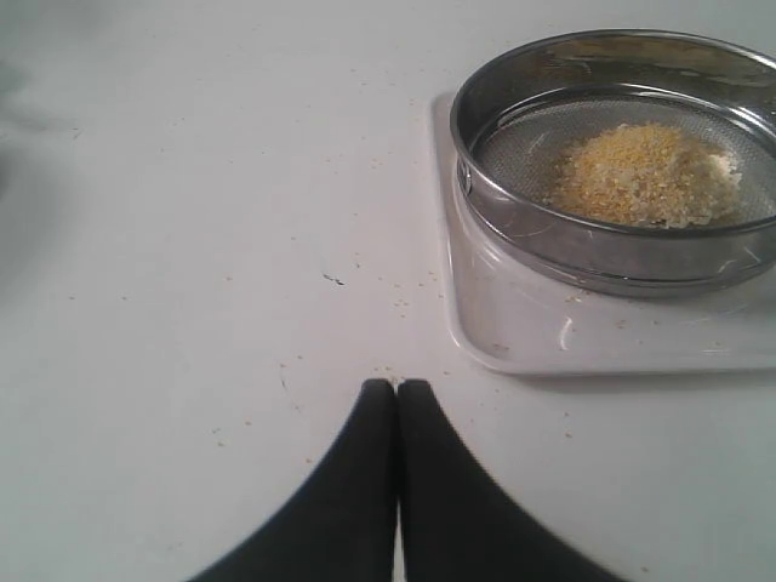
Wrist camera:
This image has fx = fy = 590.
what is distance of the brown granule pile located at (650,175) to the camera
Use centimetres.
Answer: around 33.6cm
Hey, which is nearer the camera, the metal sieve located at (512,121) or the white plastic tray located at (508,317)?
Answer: the white plastic tray
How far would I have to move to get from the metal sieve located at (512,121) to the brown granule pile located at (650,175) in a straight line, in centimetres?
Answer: around 11.3cm
